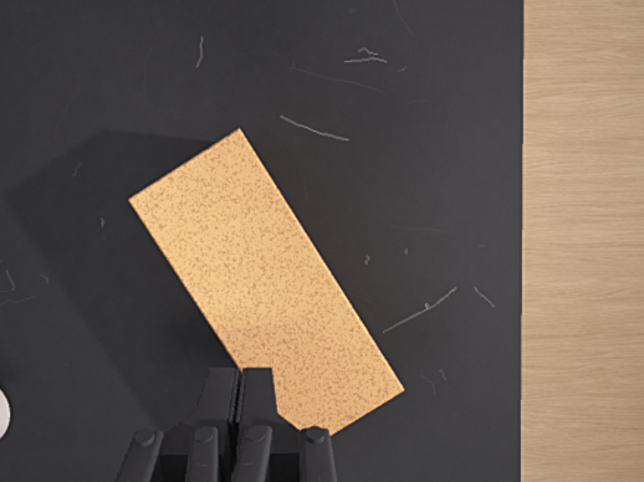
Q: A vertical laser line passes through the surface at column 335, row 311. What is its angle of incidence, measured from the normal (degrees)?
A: 0°
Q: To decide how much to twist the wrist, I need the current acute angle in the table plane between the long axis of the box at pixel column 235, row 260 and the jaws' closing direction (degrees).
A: 59°
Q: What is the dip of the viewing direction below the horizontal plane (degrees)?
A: 83°
